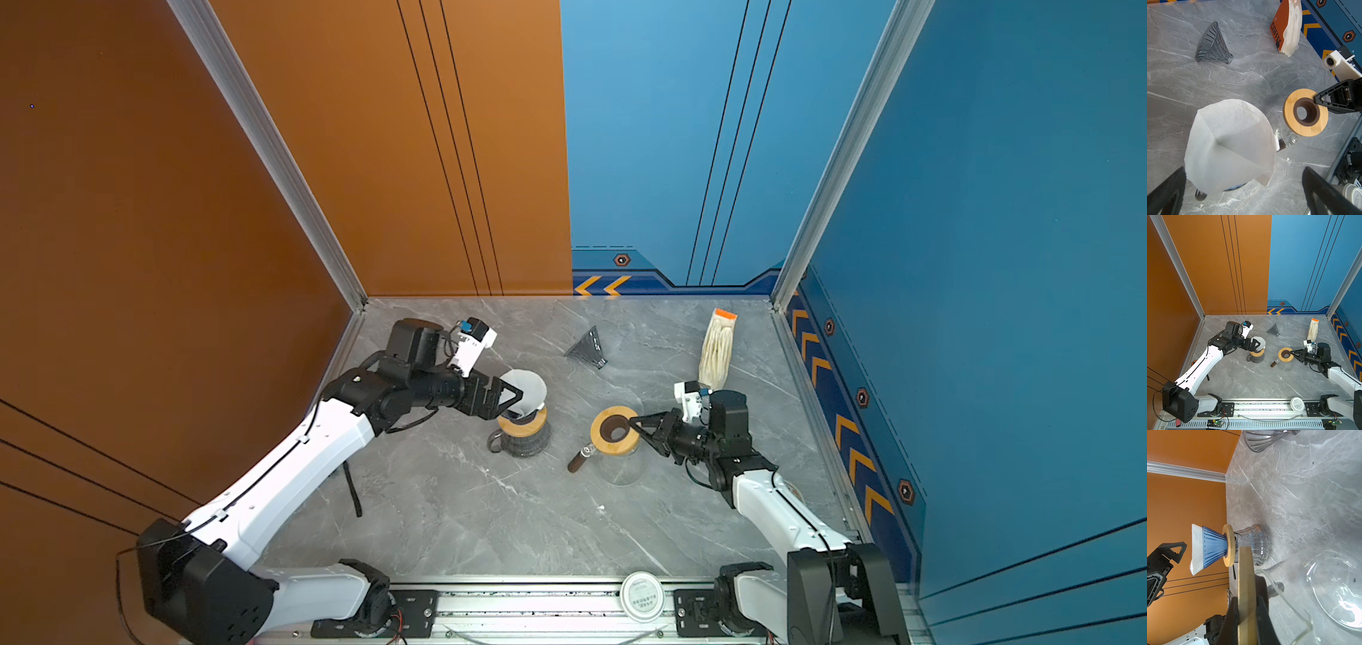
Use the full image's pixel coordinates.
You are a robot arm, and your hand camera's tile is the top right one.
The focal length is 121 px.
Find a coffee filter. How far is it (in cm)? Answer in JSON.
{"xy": [1229, 141], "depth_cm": 20.5}
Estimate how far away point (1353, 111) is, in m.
0.256
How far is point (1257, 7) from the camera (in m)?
0.542
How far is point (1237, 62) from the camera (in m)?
0.405
